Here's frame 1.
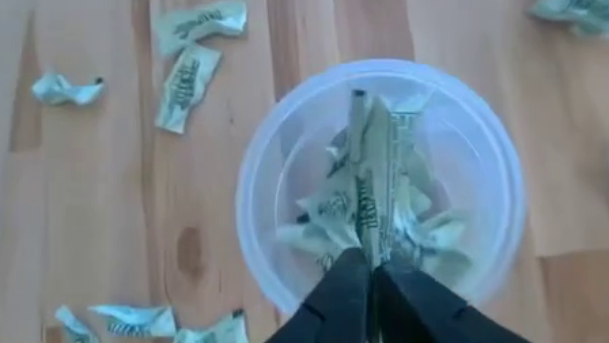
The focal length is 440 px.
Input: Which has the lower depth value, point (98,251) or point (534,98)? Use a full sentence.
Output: In the depth comparison of point (98,251) and point (534,98), the closer one is point (534,98).
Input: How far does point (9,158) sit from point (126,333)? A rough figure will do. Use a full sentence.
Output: The 3D distance between point (126,333) and point (9,158) comes to 0.17 m.
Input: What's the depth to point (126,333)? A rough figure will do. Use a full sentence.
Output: Along the camera's viewing axis, point (126,333) is 0.27 m out.
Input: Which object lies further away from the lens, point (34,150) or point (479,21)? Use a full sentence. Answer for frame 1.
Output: Depth comparison of point (34,150) and point (479,21): the farther is point (34,150).
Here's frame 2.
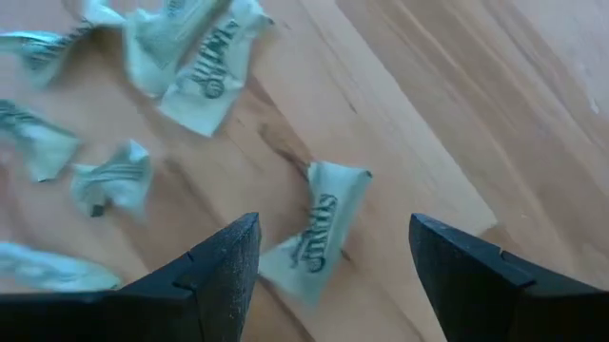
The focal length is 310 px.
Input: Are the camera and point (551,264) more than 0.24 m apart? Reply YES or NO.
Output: NO.
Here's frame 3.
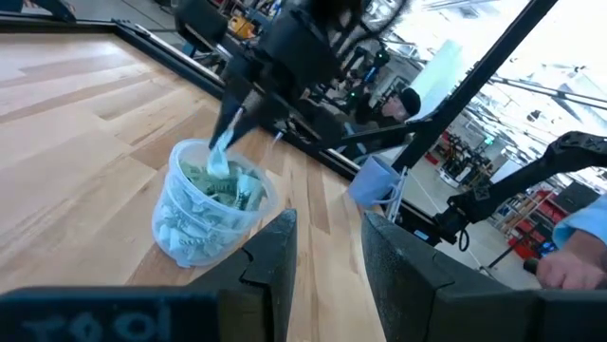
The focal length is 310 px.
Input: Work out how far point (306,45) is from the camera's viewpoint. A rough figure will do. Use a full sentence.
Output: The z-distance from the camera to point (306,45) is 0.25 m.
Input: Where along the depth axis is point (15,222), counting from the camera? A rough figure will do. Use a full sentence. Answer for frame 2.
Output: The distance from the camera to point (15,222) is 0.14 m.
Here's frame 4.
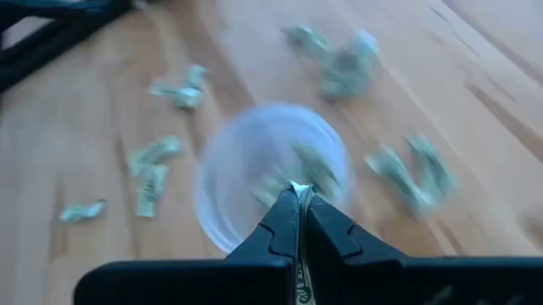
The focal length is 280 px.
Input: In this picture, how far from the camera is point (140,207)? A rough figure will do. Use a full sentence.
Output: Point (140,207) appears at a camera distance of 0.30 m.
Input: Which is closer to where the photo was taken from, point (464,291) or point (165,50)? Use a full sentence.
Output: In this photo, of point (464,291) and point (165,50), the one closer to the camera is point (464,291).
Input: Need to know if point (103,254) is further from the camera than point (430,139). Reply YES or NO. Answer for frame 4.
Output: YES.
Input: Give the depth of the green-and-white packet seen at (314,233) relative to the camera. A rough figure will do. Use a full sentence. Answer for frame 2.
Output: The estimated depth of the green-and-white packet seen at (314,233) from the camera is 0.12 m.
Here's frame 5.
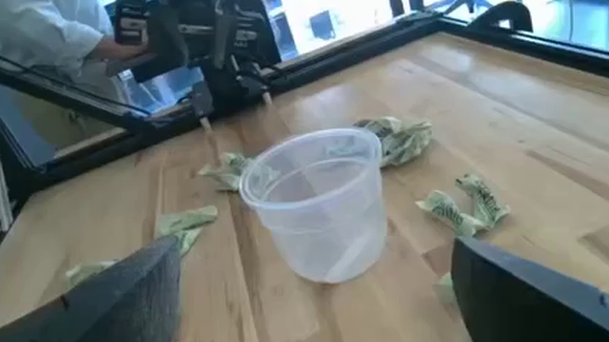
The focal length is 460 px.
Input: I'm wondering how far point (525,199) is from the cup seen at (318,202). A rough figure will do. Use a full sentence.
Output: A string stretched from the cup seen at (318,202) to point (525,199) would measure 0.18 m.
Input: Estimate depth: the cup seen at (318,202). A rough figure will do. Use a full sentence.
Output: From where the picture was taken, the cup seen at (318,202) is about 0.29 m away.
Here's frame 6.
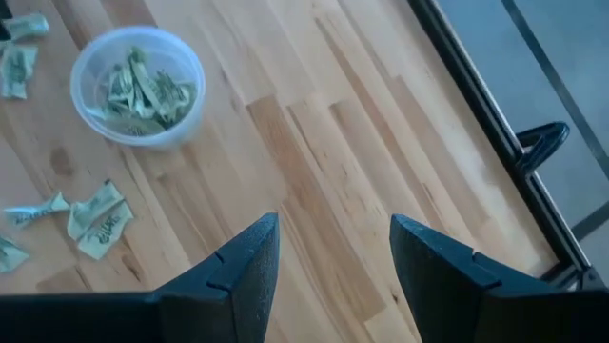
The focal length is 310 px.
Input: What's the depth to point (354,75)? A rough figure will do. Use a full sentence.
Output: Point (354,75) appears at a camera distance of 0.40 m.
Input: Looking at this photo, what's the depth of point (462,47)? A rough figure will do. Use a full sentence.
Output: Point (462,47) sits 0.43 m from the camera.
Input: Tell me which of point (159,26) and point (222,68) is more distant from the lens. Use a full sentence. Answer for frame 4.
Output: Depth comparison of point (159,26) and point (222,68): the farther is point (159,26).
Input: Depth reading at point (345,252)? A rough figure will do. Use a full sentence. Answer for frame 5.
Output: The distance between the lens and point (345,252) is 0.33 m.
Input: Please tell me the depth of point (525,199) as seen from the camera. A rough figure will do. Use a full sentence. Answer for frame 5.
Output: The estimated depth of point (525,199) from the camera is 0.37 m.
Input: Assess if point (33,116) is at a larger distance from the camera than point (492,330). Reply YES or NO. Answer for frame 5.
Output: YES.
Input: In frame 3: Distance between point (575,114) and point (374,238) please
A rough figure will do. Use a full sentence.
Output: Between point (575,114) and point (374,238), the distance is 5.25 m.
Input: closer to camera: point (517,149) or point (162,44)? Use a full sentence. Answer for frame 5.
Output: Of point (162,44) and point (517,149), the one nearer the lens is point (517,149).
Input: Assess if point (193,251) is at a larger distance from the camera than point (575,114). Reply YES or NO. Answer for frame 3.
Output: NO.
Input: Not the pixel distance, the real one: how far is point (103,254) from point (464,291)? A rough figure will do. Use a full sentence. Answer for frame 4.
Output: The direct distance between point (103,254) and point (464,291) works out to 0.35 m.
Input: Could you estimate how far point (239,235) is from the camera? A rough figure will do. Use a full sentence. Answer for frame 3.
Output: From the look of it, point (239,235) is 0.28 m from the camera.
